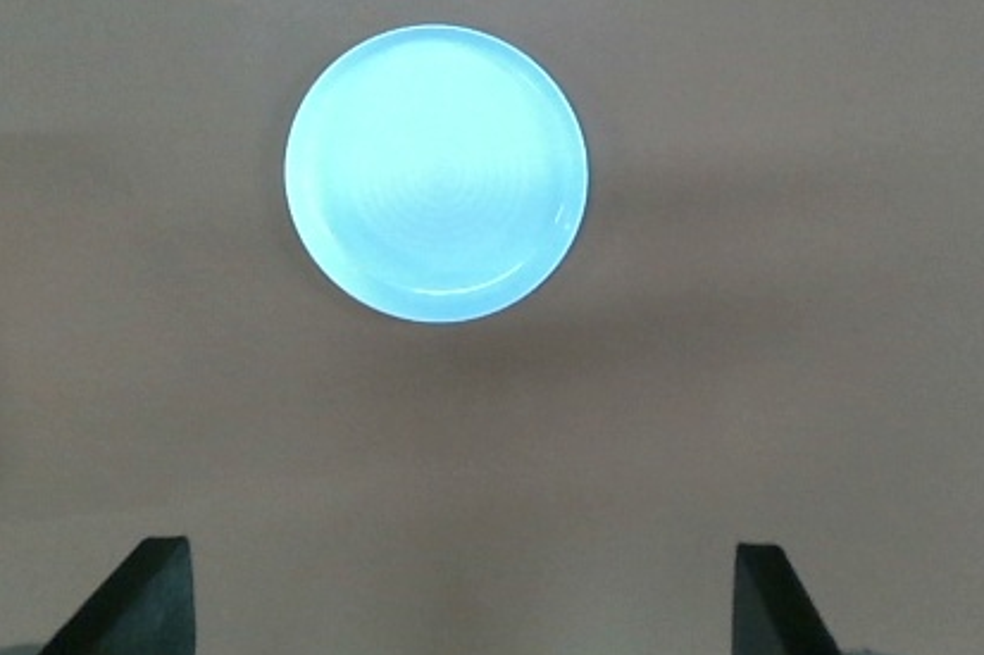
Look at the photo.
width across the light blue plate at [437, 153] (cm)	18.4
